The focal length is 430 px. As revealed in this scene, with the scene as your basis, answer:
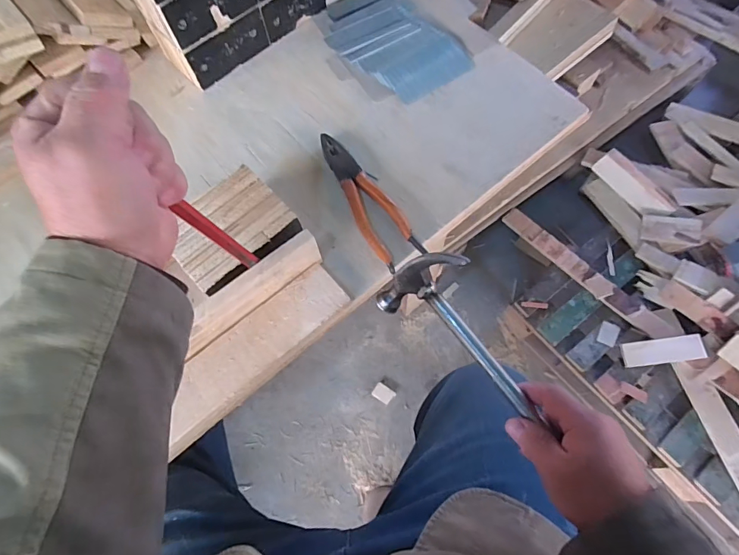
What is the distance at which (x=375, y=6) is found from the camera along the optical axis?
62.2cm

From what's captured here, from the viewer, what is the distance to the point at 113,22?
0.571m

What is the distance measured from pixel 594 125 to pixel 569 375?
633mm

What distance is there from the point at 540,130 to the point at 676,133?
0.794 m

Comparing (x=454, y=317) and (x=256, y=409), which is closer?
(x=454, y=317)

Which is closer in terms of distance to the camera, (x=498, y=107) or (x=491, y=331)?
(x=498, y=107)

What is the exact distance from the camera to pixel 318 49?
0.595m

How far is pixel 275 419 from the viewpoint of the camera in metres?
1.022

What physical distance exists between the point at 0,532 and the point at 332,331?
0.894 meters

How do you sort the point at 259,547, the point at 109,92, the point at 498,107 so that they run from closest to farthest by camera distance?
the point at 109,92 < the point at 259,547 < the point at 498,107

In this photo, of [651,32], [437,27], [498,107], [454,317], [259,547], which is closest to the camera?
[454,317]

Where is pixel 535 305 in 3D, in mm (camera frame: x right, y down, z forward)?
(372, 63, 959)

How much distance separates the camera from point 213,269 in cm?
41.9

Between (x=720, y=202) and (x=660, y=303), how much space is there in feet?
0.842

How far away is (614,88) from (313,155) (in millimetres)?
962

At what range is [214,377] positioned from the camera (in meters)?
0.423

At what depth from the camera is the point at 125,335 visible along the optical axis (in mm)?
234

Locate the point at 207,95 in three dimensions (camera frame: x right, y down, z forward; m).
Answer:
(-0.221, -0.248, 0.585)

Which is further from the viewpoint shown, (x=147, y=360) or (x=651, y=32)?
(x=651, y=32)

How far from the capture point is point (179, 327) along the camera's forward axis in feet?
0.925

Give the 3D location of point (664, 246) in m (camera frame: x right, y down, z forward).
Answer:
(0.670, -0.069, 0.971)

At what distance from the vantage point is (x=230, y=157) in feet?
1.764

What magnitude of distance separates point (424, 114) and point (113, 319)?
1.448 ft
